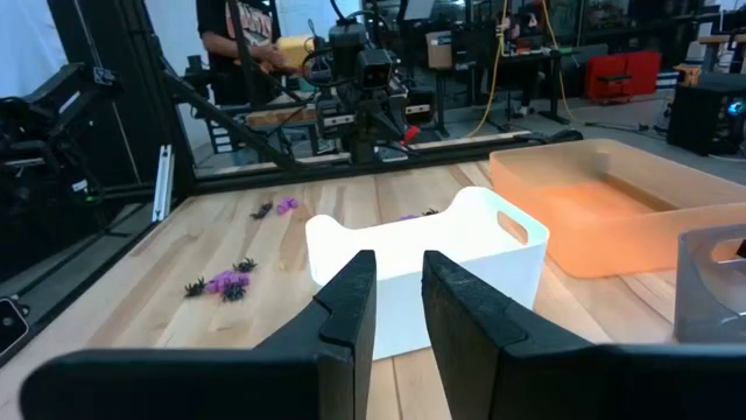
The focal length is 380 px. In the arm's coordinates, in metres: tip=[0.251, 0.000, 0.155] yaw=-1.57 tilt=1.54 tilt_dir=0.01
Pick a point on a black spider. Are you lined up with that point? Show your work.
Black spider: pixel (195, 287)
Spot straight below the gripper: below the picture
Error right in the picture: about -0.232 m
Error up in the picture: about 0.273 m
Picture right, in the arm's axes = (cos(yaw), sin(yaw)) = (cos(-1.57), sin(-1.57)) = (0.001, -1.000)
Picture up, in the arm's axes = (-sin(yaw), cos(yaw)) = (1.000, 0.001)
Move = error right * picture right + error up * picture up = -0.232 * (0.001, -1.000) + 0.273 * (1.000, 0.001) = (0.273, 0.232) m
New position = tip + move = (0.251, 0.000) + (0.273, 0.232) = (0.524, 0.232) m
Length of the move = sqrt(0.273^2 + 0.232^2) = 0.358 m
Lined up (within 0.02 m)? 0.358 >= 0.02, so no
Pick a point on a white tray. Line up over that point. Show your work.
White tray: pixel (462, 232)
Spot straight below the gripper: below the picture
Error right in the picture: about 0.076 m
Error up in the picture: about 0.289 m
Picture right, in the arm's axes = (cos(yaw), sin(yaw)) = (cos(-1.57), sin(-1.57)) = (0.001, -1.000)
Picture up, in the arm's axes = (-sin(yaw), cos(yaw)) = (1.000, 0.001)
Move = error right * picture right + error up * picture up = 0.076 * (0.001, -1.000) + 0.289 * (1.000, 0.001) = (0.289, -0.076) m
New position = tip + move = (0.251, 0.000) + (0.289, -0.076) = (0.540, -0.076) m
Length of the move = sqrt(0.289^2 + (-0.076)^2) = 0.299 m
Lined up before moving (within 0.02 m)? 0.299 >= 0.02, so no
